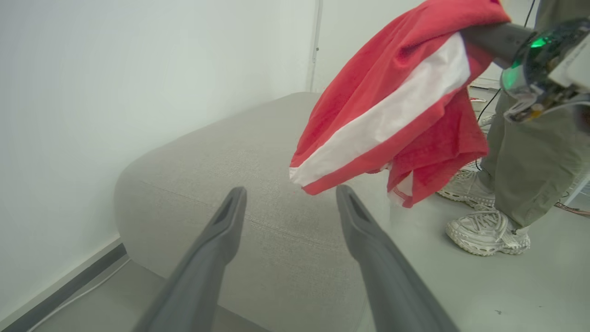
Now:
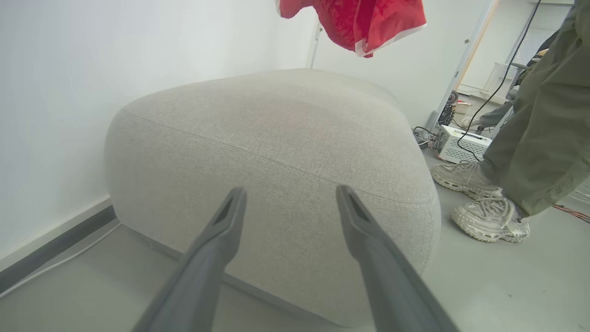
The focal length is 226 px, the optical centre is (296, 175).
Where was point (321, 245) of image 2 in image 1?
[273, 284]
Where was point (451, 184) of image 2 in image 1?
[451, 194]
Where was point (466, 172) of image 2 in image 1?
[466, 182]
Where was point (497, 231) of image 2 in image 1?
[492, 245]
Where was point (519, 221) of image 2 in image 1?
[514, 233]
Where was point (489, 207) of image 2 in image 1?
[483, 220]
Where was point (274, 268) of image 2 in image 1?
[244, 301]
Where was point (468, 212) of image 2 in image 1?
[461, 227]
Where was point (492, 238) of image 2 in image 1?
[488, 251]
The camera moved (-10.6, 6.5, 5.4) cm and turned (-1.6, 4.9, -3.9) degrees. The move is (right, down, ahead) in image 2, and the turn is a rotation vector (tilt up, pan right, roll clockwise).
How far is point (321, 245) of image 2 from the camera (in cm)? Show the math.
In image 1: (273, 284)
Lens distortion: small
Corrected for the turn = (273, 284) rotated by (1.6, -4.9, 3.9) degrees = (246, 275)
Shift in x = 246 − 321 = -75 px
Pixels from centre = 246 − 296 = -50 px
Depth = (focal length × move right − pixels from centre × move ahead) / shift = (226 × (-10.6) − (-50) × 5.4) / (-75) = (-2395.6 − (-270)) / (-75) = -2125.6 / (-75) = 28.3 cm
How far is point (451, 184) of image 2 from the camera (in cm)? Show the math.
In image 1: (451, 194)
Lens distortion: small
Corrected for the turn = (451, 194) rotated by (1.6, -4.9, 3.9) degrees = (422, 196)
Shift in x = 422 − 451 = -29 px
Pixels from centre = 422 − 296 = 126 px
Depth = (focal length × move right − pixels from centre × move ahead) / shift = (226 × (-10.6) − 126 × 5.4) / (-29) = (-2395.6 − 680.4) / (-29) = -3076 / (-29) = 106.1 cm
